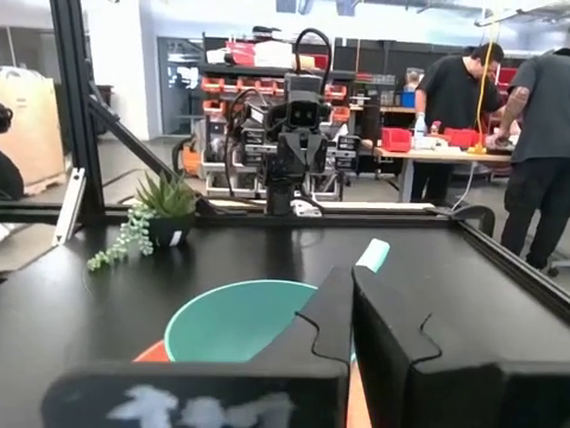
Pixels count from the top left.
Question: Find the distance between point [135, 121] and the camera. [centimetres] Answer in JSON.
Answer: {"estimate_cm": 509.2}

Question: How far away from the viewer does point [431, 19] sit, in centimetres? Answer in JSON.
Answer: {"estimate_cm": 459.9}

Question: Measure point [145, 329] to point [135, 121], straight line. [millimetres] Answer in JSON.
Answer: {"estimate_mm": 5151}

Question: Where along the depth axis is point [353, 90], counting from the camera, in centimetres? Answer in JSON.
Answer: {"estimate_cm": 256.5}

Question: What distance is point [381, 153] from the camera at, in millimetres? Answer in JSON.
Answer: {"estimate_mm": 2423}

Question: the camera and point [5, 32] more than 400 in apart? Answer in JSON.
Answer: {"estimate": false}

